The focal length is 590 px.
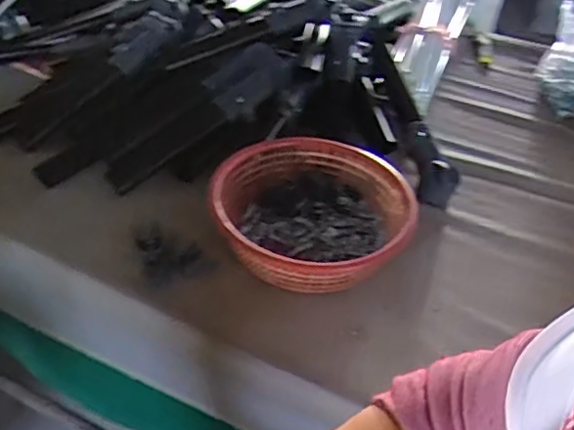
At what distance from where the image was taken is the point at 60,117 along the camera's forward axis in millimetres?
1106

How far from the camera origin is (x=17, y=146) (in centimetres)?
110.4

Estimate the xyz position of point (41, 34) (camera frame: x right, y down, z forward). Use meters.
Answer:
(-0.565, -0.415, 1.369)

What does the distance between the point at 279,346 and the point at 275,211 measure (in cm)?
26.8

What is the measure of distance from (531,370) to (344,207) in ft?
2.298

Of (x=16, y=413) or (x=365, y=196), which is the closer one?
(x=365, y=196)

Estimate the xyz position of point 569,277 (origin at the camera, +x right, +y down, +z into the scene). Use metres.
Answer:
(0.440, 0.097, 0.921)

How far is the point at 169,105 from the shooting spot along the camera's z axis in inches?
42.88

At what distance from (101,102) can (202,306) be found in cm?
48.0

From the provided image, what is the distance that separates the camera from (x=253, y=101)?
1.064 meters

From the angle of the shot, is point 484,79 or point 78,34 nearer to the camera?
point 78,34

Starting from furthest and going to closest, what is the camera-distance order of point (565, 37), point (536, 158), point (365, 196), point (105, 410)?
point (565, 37), point (536, 158), point (105, 410), point (365, 196)

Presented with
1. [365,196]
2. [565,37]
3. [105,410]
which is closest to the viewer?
[365,196]

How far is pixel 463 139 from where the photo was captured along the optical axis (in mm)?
1240

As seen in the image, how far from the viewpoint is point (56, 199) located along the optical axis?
978mm

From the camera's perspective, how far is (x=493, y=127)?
4.213ft

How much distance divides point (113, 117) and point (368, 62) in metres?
0.540

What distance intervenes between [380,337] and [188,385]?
28.8 centimetres

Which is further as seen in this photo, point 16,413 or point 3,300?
point 16,413

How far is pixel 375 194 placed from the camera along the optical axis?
97.7 centimetres

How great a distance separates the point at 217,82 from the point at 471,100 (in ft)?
1.991

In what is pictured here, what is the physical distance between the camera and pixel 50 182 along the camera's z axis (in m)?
1.024

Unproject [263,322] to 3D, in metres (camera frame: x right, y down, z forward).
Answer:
(-0.032, 0.146, 0.803)
